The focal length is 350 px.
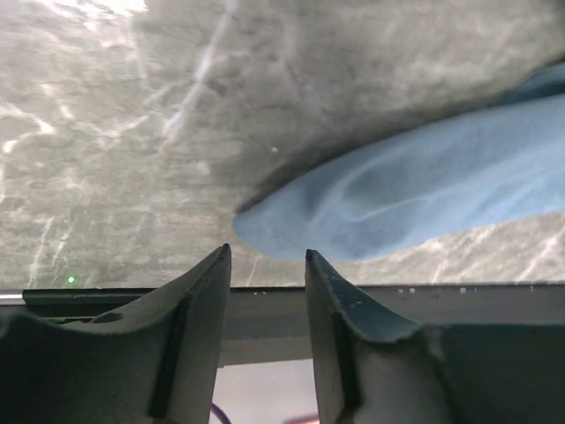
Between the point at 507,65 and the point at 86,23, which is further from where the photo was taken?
the point at 507,65

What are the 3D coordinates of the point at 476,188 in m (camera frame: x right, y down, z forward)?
(0.100, -0.013, 0.175)

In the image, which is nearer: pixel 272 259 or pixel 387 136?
pixel 387 136

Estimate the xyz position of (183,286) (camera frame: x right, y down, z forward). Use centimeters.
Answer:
(-2.8, 2.1, 9.9)

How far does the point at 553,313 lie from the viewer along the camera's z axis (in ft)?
1.22

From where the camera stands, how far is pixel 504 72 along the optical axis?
5.94 inches

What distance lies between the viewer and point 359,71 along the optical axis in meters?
0.14

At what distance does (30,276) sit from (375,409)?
22.1 centimetres

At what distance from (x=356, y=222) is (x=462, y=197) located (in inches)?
2.28

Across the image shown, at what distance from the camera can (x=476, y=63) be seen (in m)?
0.14

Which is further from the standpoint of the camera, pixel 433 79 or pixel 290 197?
pixel 290 197

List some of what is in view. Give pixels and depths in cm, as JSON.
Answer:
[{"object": "grey marbled desk", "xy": [106, 132], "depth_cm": 14.3}, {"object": "crumpled dusty teal-blue cloth t-shirt", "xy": [416, 189], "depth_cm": 16.3}]

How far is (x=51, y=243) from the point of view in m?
0.18

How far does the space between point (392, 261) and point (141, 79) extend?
0.20m

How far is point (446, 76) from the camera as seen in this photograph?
0.485 ft

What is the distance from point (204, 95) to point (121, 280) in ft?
0.45

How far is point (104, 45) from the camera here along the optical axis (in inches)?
4.67

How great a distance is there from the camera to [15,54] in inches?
4.58
